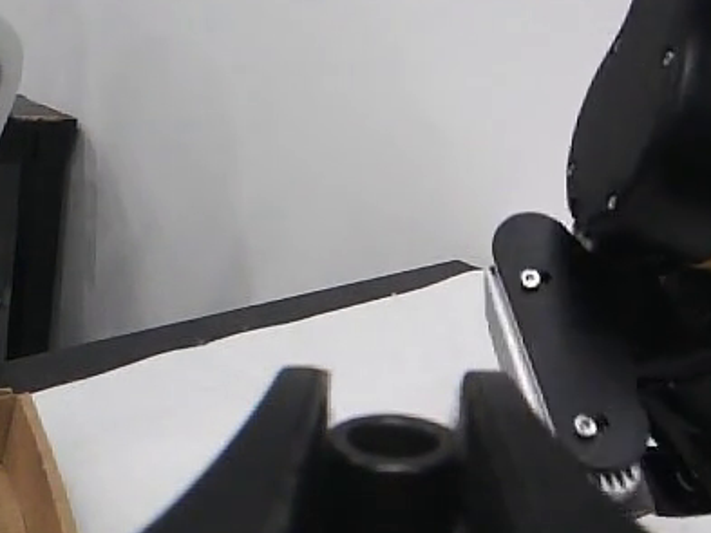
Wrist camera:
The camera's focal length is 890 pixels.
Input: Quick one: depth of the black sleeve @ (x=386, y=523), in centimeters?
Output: 10.3
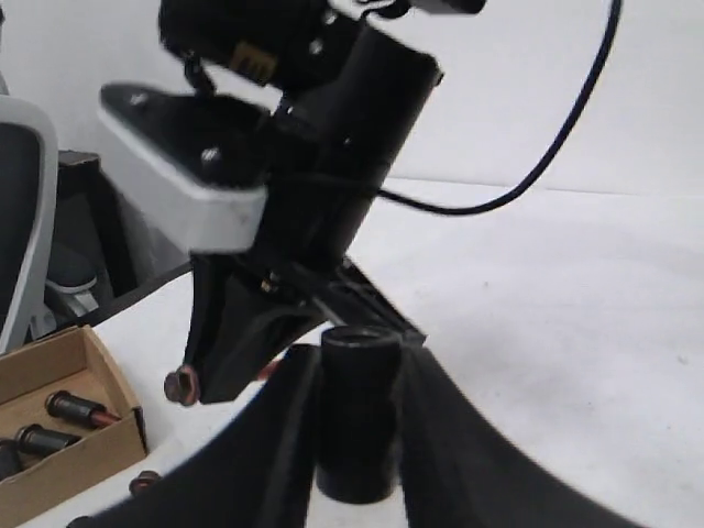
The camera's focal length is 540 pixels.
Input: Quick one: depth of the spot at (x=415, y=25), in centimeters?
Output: 79.5
